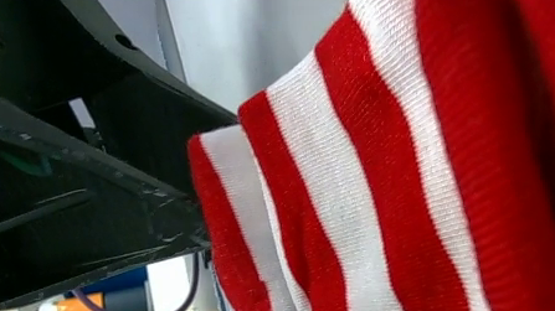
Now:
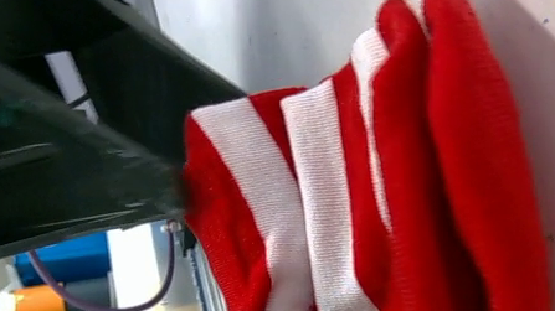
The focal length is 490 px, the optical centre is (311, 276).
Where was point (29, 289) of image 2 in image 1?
[70, 300]
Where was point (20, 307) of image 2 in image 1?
out of view
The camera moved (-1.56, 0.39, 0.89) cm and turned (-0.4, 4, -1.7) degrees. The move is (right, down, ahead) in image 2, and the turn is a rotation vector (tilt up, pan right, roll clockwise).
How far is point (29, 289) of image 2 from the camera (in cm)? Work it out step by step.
In image 1: (70, 300)
Lens distortion: small
Without the rotation = (70, 300) rotated by (0.4, -4, 1.7) degrees = (25, 289)
Shift in x = 25 − 29 = -4 px, too small to triangulate
Depth ≈ 250.0 cm
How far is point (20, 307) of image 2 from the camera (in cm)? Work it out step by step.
In image 1: out of view, so can't triangulate
Depth ≈ 242.2 cm
